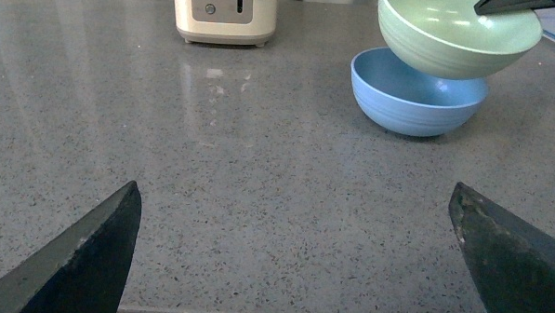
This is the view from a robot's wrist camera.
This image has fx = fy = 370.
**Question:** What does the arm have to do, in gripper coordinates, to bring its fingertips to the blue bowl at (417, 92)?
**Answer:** 0.180 meters to the right / 0.122 meters down / 0.312 meters forward

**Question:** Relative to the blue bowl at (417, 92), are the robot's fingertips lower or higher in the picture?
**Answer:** lower

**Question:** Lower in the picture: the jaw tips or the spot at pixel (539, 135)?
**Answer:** the jaw tips

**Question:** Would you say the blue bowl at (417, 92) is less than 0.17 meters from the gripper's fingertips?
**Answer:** no

